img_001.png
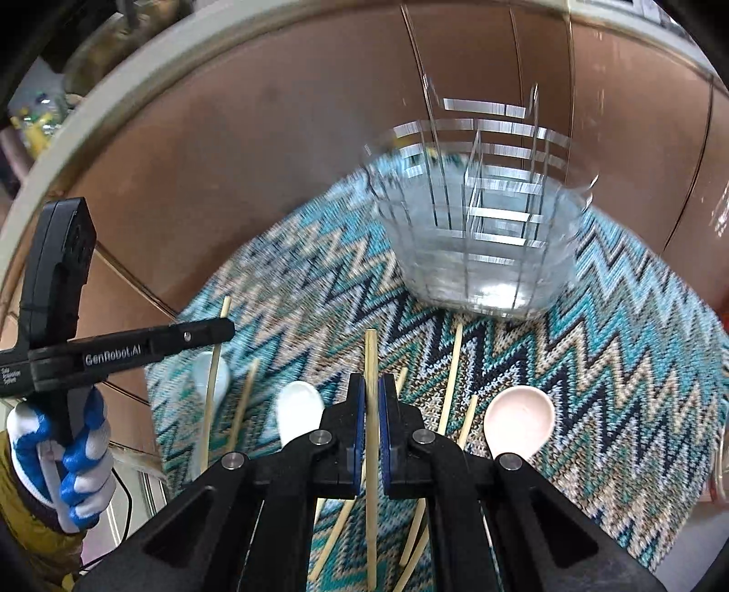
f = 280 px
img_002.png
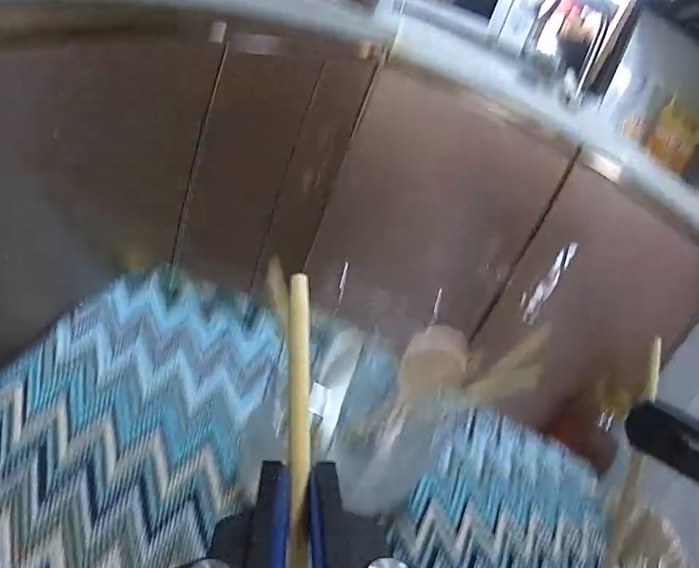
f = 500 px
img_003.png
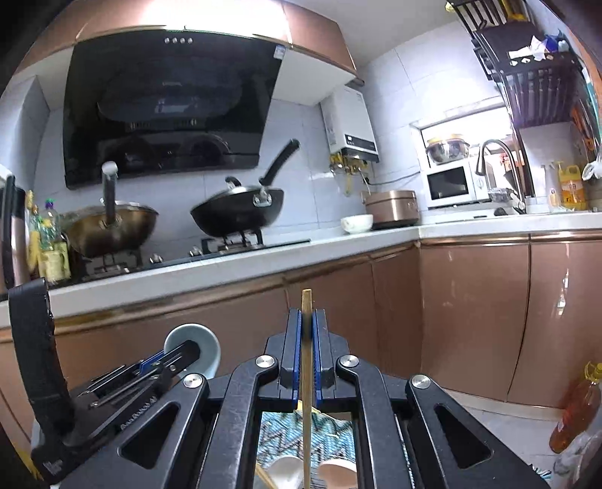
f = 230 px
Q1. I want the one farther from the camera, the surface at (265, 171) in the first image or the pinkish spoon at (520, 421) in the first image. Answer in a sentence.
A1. I think the surface at (265, 171) in the first image.

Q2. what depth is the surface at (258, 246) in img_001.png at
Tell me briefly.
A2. 36.6 cm, roughly.

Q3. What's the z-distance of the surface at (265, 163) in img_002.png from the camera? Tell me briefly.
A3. About 71.5 cm from the camera.

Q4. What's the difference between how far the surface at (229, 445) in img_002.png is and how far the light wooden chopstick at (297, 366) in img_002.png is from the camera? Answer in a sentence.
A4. My estimate is 24.6 cm.

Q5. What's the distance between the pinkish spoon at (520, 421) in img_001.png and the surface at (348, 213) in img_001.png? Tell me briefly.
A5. Around 30.8 cm, point to point.

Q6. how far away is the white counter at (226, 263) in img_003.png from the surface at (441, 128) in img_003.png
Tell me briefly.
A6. Approximately 147.3 cm.

